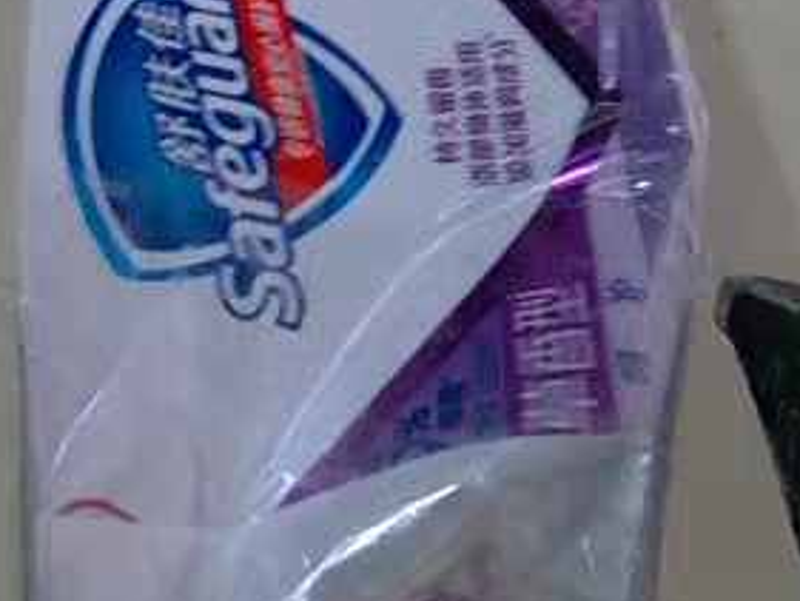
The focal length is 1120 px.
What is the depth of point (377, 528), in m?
0.08
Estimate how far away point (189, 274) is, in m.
0.09
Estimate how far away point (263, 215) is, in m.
0.09
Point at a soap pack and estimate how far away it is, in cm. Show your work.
Location: (323, 226)
Opposite edges: (24, 146), (701, 146)
Span in the image = 701 - 24 = 677 px
Physical span ≈ 5.9 cm
Distance = focal length · physical span / span in the image = 1120 · 5.9 / 677 = 9.8 cm
